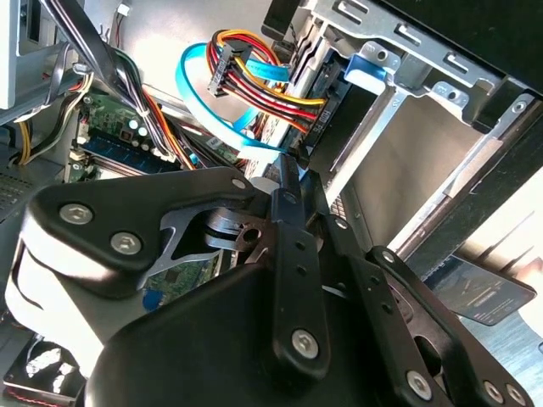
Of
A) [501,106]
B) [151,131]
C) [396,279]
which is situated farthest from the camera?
[151,131]

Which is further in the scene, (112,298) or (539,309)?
(539,309)

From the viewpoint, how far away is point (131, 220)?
0.078 metres

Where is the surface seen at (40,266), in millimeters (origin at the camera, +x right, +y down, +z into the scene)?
(-49, 14, 70)

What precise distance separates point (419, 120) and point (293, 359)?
21.9 cm

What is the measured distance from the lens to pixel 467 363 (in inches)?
3.25

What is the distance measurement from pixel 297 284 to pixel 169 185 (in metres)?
0.046

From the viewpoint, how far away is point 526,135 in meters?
0.133

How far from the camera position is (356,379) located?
69 mm

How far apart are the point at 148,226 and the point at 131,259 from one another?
11 millimetres

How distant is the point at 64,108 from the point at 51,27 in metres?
0.064

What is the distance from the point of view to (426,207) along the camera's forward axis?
16.0 cm

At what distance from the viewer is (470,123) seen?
0.140 metres

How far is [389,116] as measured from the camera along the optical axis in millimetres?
151

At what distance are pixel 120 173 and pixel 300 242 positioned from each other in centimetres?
28.1

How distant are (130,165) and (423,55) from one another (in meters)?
0.246

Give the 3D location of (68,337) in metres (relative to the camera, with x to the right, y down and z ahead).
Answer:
(-0.042, 0.028, 0.068)

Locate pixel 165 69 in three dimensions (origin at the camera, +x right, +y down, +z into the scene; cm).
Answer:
(-9.2, -11.5, 29.3)

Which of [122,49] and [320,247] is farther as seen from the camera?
[122,49]

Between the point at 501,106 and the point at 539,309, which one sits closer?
the point at 501,106

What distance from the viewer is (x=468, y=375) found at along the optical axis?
80 millimetres

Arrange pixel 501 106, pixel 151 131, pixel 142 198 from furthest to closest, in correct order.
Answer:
pixel 151 131 > pixel 501 106 > pixel 142 198

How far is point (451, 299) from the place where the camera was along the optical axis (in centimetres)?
42.2
